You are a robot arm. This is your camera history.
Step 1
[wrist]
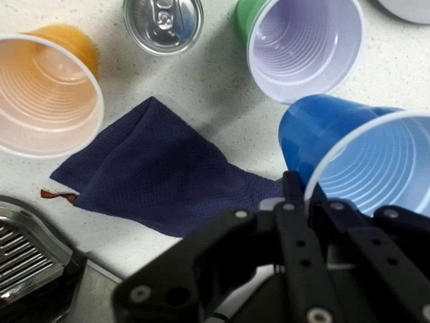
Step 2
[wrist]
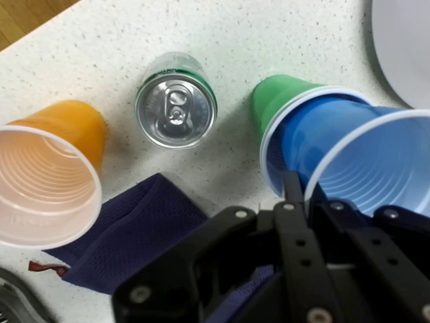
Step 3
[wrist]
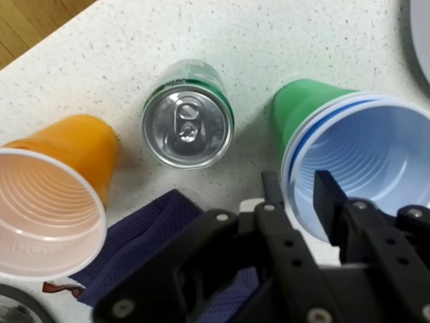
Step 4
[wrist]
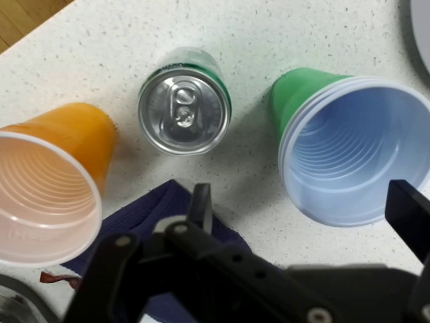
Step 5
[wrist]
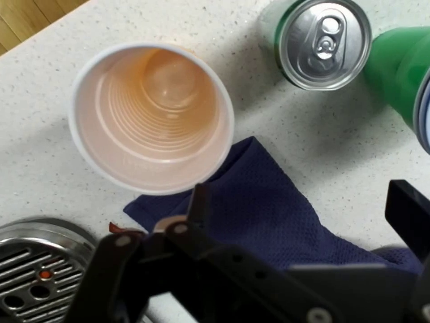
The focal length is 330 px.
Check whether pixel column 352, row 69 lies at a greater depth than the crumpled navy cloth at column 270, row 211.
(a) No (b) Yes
a
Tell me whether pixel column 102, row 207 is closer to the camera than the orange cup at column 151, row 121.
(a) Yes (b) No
b
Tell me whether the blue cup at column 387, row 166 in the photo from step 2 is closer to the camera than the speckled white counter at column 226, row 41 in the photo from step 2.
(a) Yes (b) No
a
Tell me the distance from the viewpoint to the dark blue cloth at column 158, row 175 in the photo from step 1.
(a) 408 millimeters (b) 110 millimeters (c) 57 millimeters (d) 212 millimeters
a
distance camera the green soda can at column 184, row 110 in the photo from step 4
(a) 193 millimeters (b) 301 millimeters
a
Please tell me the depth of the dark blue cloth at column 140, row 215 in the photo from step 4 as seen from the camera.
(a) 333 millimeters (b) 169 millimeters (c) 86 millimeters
a
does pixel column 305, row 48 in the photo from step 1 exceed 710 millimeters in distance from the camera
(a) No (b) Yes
a
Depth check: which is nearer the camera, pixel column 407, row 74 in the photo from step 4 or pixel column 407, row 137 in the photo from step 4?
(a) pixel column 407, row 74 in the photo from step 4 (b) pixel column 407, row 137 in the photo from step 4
b
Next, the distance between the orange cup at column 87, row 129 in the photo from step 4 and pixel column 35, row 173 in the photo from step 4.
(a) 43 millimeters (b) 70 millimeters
b
